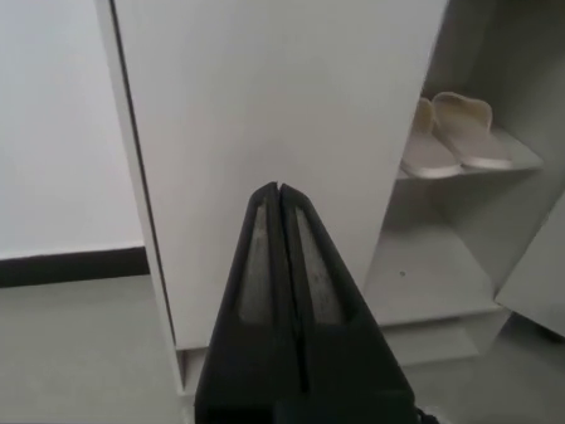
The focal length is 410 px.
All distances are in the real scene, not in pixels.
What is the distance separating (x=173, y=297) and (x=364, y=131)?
1.060 ft

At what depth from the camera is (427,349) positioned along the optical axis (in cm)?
77.6

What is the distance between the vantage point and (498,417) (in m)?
0.715

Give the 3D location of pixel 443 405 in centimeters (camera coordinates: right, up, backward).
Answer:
(27.3, -33.1, -72.0)

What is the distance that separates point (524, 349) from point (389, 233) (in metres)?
0.347

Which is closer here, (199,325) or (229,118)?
(229,118)

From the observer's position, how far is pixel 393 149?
44.9cm

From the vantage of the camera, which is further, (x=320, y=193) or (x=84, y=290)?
(x=84, y=290)

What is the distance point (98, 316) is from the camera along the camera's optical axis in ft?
2.513

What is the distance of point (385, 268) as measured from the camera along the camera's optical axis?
2.437ft

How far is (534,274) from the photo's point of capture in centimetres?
64.8

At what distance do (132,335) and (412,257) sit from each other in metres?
0.536

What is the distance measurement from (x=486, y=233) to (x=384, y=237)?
16.8 cm

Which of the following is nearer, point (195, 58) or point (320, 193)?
point (195, 58)

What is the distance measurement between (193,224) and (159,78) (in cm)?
17.9

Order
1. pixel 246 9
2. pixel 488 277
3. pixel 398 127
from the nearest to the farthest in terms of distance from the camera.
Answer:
pixel 246 9, pixel 398 127, pixel 488 277

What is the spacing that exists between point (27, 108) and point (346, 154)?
0.494m

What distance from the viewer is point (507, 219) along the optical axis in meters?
0.679

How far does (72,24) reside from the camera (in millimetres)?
544

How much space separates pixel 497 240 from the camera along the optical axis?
70.7cm

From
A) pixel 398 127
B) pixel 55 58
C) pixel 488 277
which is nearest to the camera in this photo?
pixel 398 127

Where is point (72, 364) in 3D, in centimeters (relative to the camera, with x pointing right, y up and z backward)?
(-37.4, -27.1, -69.5)

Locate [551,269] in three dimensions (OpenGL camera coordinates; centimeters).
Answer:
(38.9, -8.4, -62.9)
